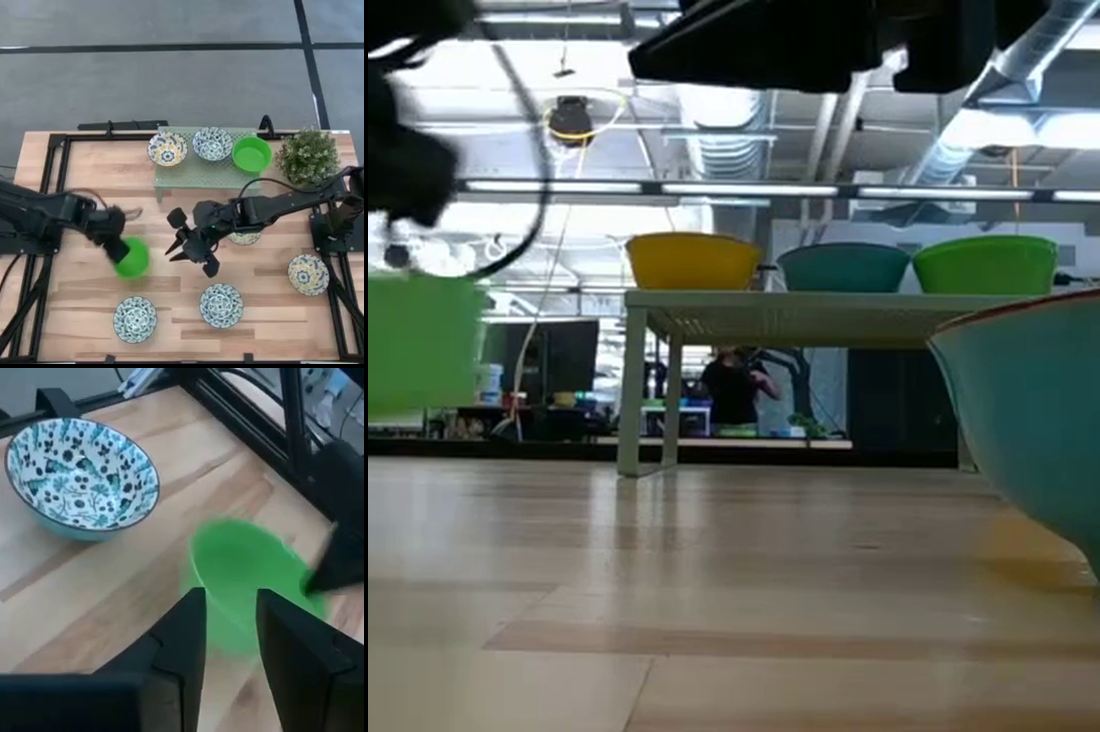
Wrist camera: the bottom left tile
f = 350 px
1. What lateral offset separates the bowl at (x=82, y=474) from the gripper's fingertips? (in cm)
Left: 12.0 cm.
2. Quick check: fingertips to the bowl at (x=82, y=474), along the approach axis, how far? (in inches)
About 9.2 in.
